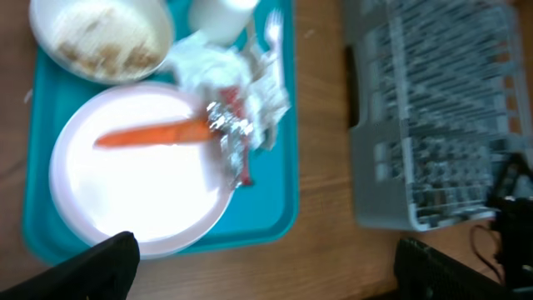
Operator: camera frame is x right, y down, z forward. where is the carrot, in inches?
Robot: -3.5, -0.8, 11.8
